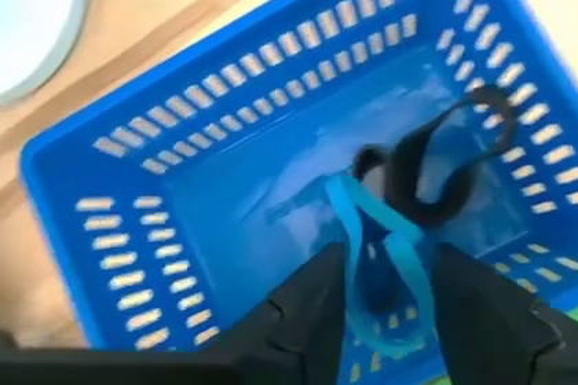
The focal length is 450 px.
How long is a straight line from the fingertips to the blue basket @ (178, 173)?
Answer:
Roughly 11.0 cm.
